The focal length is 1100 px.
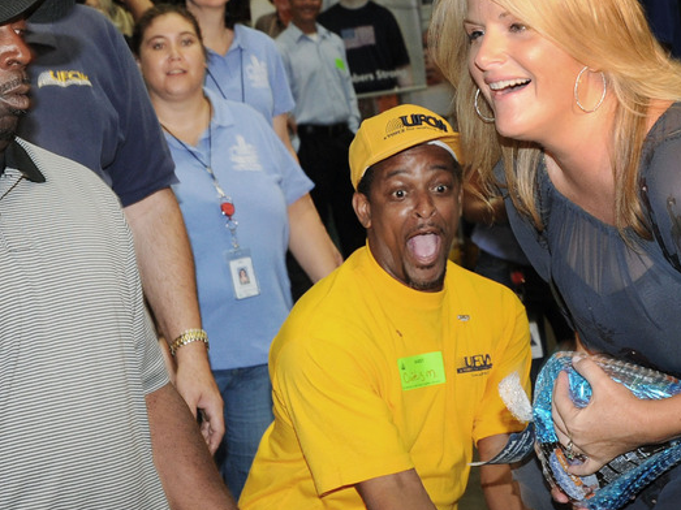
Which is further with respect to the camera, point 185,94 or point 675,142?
point 185,94

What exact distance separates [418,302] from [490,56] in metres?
0.89

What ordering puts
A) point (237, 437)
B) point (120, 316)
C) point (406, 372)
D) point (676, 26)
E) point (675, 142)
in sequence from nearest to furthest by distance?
point (675, 142)
point (120, 316)
point (406, 372)
point (237, 437)
point (676, 26)

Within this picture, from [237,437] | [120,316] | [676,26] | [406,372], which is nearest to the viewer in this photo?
[120,316]

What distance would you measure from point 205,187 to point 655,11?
2639mm

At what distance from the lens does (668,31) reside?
17.3 ft

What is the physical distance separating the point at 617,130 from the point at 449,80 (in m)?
0.63

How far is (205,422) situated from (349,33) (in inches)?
139

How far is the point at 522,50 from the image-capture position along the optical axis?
77.2 inches

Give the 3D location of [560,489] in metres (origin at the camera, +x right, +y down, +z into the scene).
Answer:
(0.41, 0.44, 2.03)

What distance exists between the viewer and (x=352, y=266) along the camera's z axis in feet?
9.15

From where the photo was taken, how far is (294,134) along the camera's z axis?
227 inches

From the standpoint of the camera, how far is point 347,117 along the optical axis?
5.80 meters

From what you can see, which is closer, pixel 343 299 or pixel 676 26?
pixel 343 299

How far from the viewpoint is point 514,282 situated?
4.28m

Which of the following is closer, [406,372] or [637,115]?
[637,115]

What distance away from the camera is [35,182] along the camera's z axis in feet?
6.83

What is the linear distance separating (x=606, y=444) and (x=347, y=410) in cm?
75

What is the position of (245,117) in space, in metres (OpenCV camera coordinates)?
(-0.35, -0.50, 4.04)

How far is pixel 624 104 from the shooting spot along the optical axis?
1889 millimetres

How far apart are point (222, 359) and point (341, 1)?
284 centimetres

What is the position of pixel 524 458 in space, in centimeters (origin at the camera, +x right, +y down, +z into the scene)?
(38, 42, 224)

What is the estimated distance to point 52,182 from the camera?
2.12 m
